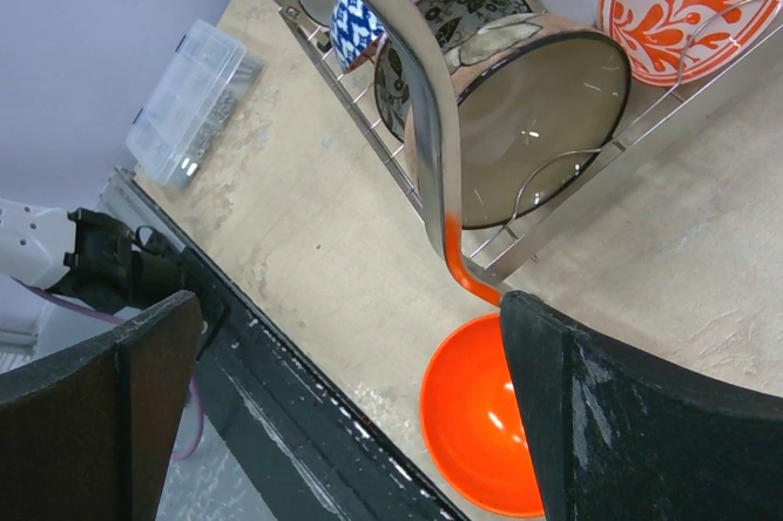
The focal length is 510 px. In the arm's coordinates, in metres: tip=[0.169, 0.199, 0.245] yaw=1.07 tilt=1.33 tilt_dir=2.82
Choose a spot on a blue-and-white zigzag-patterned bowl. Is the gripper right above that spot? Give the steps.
Blue-and-white zigzag-patterned bowl: pixel (351, 51)
Where the gripper would land: (578, 377)
Gap right in the image ≈ -0.090 m
Gap up in the image ≈ 0.228 m
Image right, in the arm's axes = (cos(yaw), sin(yaw)) = (cos(1.07), sin(1.07)) = (0.480, 0.877)
Image up, in the arm's axes = (-sin(yaw), cos(yaw)) = (-0.877, 0.480)
Move = gap right * image right + gap up * image up = -0.090 * (0.480, 0.877) + 0.228 * (-0.877, 0.480) = (-0.243, 0.031) m
Goal = tip + move = (0.169, 0.199) + (-0.243, 0.031) = (-0.074, 0.230) m
Length of the move = sqrt((-0.243)^2 + 0.031^2) = 0.245 m
Lined up (within 0.02 m)? 0.245 >= 0.02, so no
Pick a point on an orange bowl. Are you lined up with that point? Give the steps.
Orange bowl: pixel (468, 408)
Where the gripper would land: (578, 377)
Gap right in the image ≈ -0.061 m
Gap up in the image ≈ -0.017 m
Image right, in the arm's axes = (cos(yaw), sin(yaw)) = (cos(1.07), sin(1.07)) = (0.480, 0.877)
Image up, in the arm's axes = (-sin(yaw), cos(yaw)) = (-0.877, 0.480)
Move = gap right * image right + gap up * image up = -0.061 * (0.480, 0.877) + (-0.017) * (-0.877, 0.480) = (-0.014, -0.062) m
Goal = tip + move = (0.169, 0.199) + (-0.014, -0.062) = (0.155, 0.137) m
Length of the move = sqrt((-0.014)^2 + (-0.062)^2) = 0.064 m
Lined up (within 0.02 m)? 0.064 >= 0.02, so no
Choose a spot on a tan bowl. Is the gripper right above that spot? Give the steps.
Tan bowl: pixel (538, 69)
Where the gripper would land: (578, 377)
Gap right in the image ≈ 0.033 m (as if seen from straight overhead; perspective puts the point's pixel left of the landing spot)
Gap up in the image ≈ 0.152 m
Image right, in the arm's axes = (cos(yaw), sin(yaw)) = (cos(1.07), sin(1.07)) = (0.480, 0.877)
Image up, in the arm's axes = (-sin(yaw), cos(yaw)) = (-0.877, 0.480)
Move = gap right * image right + gap up * image up = 0.033 * (0.480, 0.877) + 0.152 * (-0.877, 0.480) = (-0.117, 0.102) m
Goal = tip + move = (0.169, 0.199) + (-0.117, 0.102) = (0.052, 0.301) m
Length of the move = sqrt((-0.117)^2 + 0.102^2) = 0.155 m
Lined up (within 0.02 m)? 0.155 >= 0.02, so no
